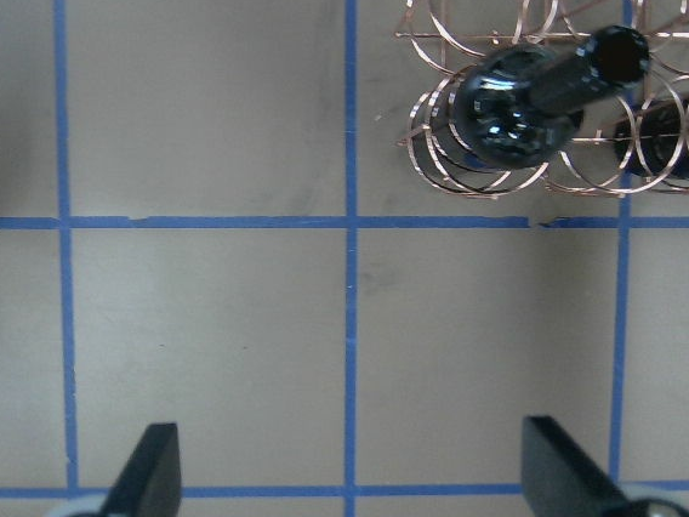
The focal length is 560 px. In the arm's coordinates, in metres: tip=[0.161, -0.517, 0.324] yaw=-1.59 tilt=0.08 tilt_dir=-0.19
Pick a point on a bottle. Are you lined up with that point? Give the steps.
Bottle: pixel (516, 111)
Spot straight below the gripper: (315, 287)
Gap right in the image ~ 0.103 m
Gap up in the image ~ 0.116 m
Image right, in the arm's axes = (cos(yaw), sin(yaw)) = (cos(-1.59), sin(-1.59)) = (-0.019, -1.000)
Image up, in the arm's axes = (-sin(yaw), cos(yaw)) = (1.000, -0.019)
Move = gap right * image right + gap up * image up = 0.103 * (-0.019, -1.000) + 0.116 * (1.000, -0.019) = (0.114, -0.105) m
Target = tip + move = (0.161, -0.517) + (0.114, -0.105) = (0.275, -0.622) m
Distance to move = sqrt(0.114**2 + (-0.105)**2) = 0.155 m
Lined up (within 0.02 m)? 0.155 >= 0.02, so no
